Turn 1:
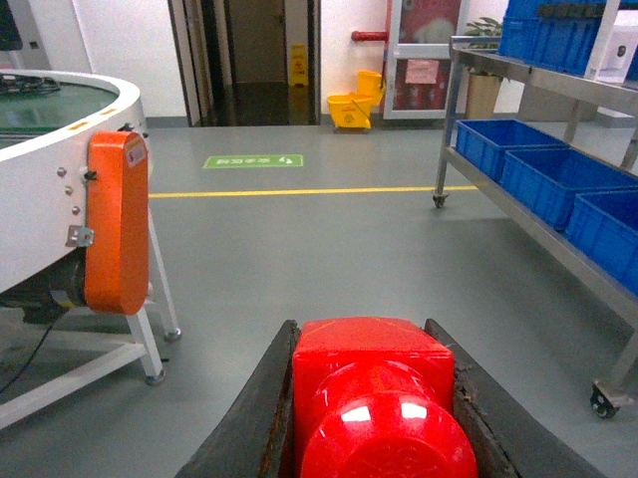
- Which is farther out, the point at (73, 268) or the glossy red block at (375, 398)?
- The point at (73, 268) is deeper.
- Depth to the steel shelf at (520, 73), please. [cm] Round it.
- The steel shelf at (520, 73) sits about 157 centimetres away.
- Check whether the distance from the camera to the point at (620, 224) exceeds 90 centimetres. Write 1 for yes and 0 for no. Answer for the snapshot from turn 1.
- 1
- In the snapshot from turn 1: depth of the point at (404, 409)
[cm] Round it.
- Around 6 centimetres.
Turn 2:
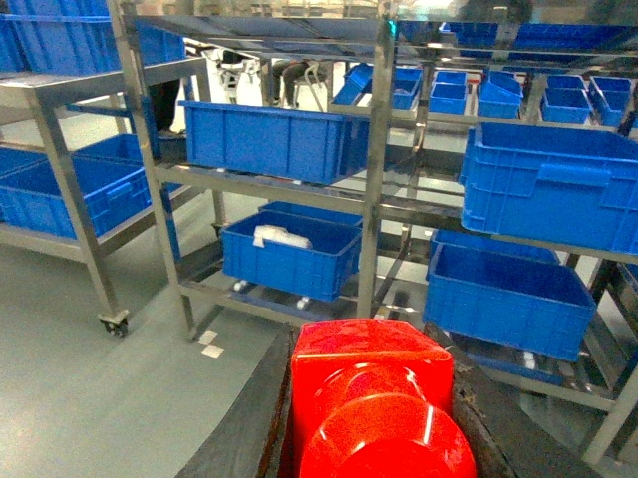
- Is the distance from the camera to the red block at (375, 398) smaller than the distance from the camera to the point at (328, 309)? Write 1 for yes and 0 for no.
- 1
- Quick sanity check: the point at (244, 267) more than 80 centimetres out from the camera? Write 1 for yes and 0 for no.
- 1
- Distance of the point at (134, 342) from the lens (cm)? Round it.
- Depth: 149 centimetres.
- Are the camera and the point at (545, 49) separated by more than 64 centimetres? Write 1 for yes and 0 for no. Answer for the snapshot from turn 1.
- 1
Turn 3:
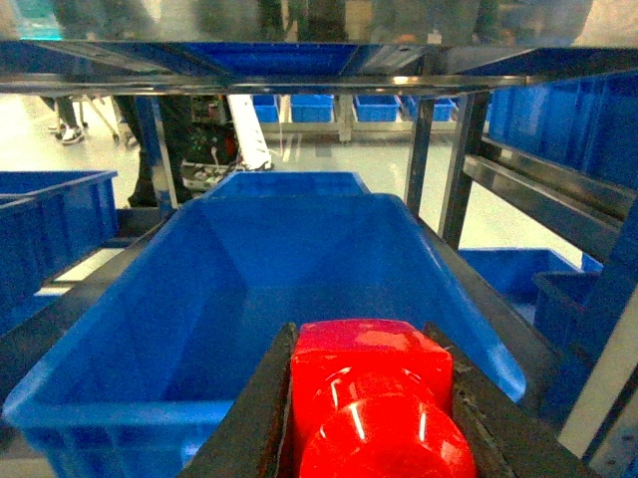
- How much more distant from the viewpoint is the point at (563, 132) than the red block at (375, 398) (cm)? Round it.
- by 67 centimetres
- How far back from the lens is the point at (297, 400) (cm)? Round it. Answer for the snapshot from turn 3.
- Estimated at 8 centimetres.
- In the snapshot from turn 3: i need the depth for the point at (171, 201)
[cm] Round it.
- Around 108 centimetres.
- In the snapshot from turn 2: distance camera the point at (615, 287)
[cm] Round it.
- Maybe 149 centimetres.
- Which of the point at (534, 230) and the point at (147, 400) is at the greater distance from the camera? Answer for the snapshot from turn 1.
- The point at (534, 230) sits farther back.
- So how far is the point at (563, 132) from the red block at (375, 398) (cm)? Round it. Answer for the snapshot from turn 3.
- Straight line: 83 centimetres.
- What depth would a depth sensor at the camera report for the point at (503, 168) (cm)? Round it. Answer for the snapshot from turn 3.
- 83 centimetres from the camera.
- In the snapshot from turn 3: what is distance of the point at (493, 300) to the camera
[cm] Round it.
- It's about 57 centimetres away.
